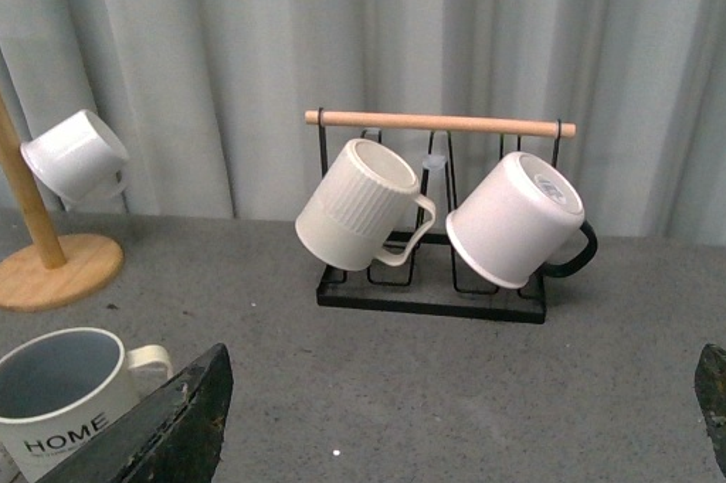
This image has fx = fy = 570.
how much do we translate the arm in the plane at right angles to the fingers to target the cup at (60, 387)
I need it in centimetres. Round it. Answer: 25 centimeters left, 22 centimeters down
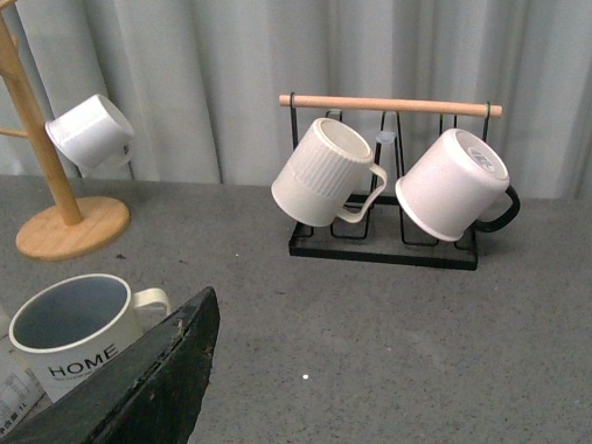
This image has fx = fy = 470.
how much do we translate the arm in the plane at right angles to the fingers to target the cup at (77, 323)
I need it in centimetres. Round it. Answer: 25 centimeters left, 22 centimeters down
